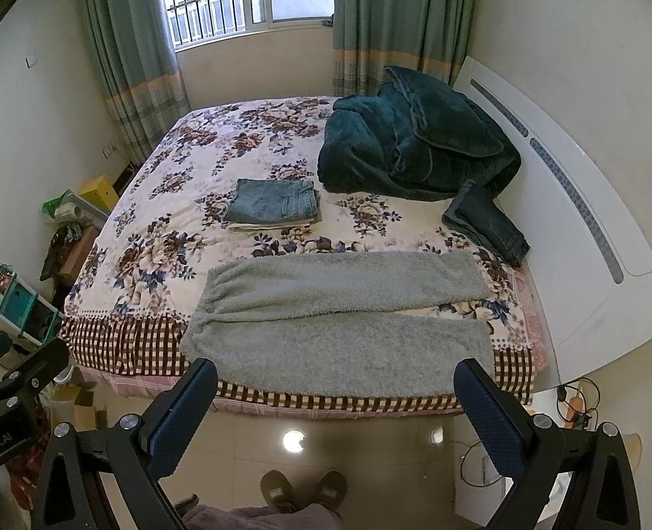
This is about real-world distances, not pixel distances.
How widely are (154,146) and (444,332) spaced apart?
97.97 inches

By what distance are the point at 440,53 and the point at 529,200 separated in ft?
4.143

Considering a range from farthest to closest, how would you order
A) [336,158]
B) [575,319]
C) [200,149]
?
[200,149] → [336,158] → [575,319]

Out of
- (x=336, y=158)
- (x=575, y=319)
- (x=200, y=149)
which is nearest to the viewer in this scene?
(x=575, y=319)

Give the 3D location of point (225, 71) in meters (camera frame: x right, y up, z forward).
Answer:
(-0.764, 1.442, 1.575)

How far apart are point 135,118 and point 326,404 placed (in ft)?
8.059

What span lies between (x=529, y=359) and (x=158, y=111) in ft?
8.856

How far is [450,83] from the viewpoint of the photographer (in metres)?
1.506

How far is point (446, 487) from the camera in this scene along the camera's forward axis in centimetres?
78.9

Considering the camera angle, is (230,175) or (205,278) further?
(230,175)

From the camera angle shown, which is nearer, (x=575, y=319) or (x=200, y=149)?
(x=575, y=319)

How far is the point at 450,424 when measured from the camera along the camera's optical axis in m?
0.953

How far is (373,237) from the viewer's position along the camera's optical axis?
35.50 inches

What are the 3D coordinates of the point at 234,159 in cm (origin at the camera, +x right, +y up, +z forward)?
(-44.1, 50.5, 118.6)

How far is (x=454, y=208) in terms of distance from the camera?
936 millimetres

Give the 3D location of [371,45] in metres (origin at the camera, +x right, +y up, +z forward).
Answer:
(0.276, 1.476, 1.386)

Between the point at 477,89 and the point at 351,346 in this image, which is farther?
the point at 477,89

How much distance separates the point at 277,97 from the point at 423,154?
4.665 feet

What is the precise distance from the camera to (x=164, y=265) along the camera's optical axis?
84.8 centimetres

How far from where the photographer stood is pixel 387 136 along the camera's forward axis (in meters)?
0.975

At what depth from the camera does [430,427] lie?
0.955m

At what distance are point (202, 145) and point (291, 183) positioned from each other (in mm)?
732

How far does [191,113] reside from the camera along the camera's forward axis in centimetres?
161.3
